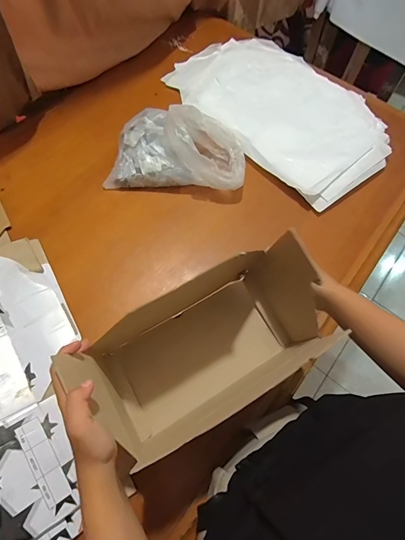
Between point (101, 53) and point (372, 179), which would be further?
point (101, 53)

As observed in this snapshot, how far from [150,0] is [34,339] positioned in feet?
2.49

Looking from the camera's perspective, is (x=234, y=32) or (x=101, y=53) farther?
(x=234, y=32)

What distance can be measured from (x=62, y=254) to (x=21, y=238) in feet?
0.27

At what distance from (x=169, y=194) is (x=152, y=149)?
92mm

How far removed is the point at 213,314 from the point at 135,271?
0.534 ft

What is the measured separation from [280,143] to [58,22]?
0.52m

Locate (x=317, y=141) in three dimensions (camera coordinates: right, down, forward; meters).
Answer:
(0.247, -0.276, 0.712)

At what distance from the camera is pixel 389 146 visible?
0.73 meters

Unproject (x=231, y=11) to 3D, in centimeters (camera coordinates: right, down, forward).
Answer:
(8.9, -78.6, 100.8)

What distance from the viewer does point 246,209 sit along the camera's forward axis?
2.231 feet

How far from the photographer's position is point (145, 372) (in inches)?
20.50

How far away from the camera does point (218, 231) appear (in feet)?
2.15

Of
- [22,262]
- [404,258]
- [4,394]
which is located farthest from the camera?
[404,258]

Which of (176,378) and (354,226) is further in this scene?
(354,226)

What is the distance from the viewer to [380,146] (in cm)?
72.6

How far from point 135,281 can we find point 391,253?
56.81 inches

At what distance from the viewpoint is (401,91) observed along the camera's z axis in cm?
201.1

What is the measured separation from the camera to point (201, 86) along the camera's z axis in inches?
30.60

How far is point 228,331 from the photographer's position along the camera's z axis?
56.3cm

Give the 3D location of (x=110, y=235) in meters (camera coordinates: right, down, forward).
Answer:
(-0.177, -0.066, 0.637)

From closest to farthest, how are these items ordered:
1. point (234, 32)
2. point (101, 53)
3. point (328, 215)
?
1. point (328, 215)
2. point (101, 53)
3. point (234, 32)

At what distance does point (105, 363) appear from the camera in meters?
0.51
